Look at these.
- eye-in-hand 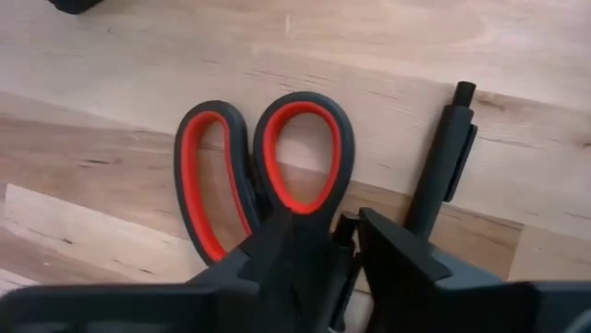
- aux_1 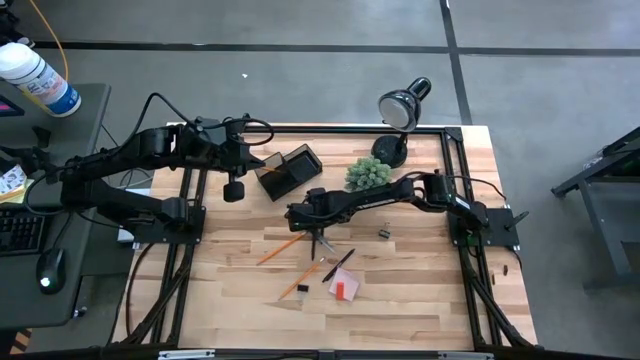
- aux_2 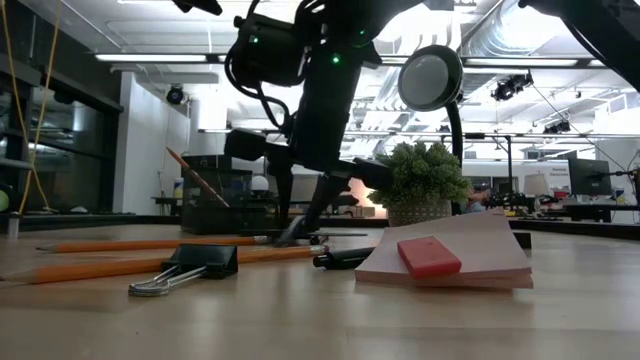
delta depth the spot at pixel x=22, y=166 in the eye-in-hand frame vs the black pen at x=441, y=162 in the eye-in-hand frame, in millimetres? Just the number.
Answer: 41
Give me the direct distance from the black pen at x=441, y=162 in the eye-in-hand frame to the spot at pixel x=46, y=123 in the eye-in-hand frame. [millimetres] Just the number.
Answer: 180
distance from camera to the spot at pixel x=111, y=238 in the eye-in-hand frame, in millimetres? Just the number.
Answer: 141
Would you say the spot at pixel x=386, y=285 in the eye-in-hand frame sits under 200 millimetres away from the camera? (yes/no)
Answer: Yes.
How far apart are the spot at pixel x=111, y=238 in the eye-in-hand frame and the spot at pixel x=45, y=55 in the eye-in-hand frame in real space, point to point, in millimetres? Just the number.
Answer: 94
